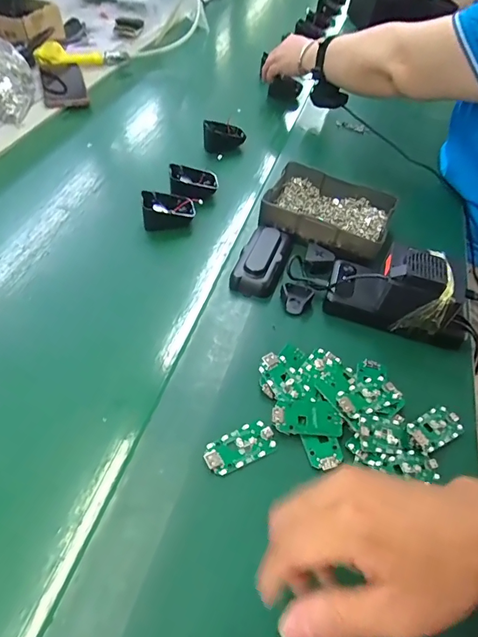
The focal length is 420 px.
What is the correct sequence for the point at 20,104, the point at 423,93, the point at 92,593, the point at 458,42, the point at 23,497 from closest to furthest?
the point at 92,593 < the point at 23,497 < the point at 458,42 < the point at 423,93 < the point at 20,104

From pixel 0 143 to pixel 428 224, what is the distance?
2.330 ft

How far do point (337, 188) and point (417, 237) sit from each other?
213 mm

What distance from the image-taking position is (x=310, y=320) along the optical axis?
1.547 ft

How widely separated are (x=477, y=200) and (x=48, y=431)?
0.676 m

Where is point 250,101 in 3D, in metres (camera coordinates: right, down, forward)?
(0.034, -0.635, 1.239)

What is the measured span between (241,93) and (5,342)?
3.480 ft

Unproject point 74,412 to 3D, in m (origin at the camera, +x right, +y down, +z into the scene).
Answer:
(-0.198, 0.113, 0.510)

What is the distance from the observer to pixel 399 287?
0.421 metres

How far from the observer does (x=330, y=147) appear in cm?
72.4

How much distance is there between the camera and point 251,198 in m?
0.619

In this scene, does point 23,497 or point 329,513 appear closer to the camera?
point 329,513

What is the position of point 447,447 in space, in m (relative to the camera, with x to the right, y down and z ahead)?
(0.190, 0.118, 0.387)

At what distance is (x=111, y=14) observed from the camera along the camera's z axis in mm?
1083

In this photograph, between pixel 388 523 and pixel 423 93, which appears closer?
pixel 388 523

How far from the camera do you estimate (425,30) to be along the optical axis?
1.764ft

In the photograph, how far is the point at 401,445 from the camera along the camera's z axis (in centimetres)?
37.9

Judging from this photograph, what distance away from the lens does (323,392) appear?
15.64 inches

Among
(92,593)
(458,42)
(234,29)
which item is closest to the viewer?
(92,593)

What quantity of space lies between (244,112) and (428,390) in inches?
42.88

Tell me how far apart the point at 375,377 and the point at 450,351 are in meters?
0.108

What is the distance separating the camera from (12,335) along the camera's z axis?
488 mm

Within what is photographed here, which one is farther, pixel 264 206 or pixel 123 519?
pixel 264 206
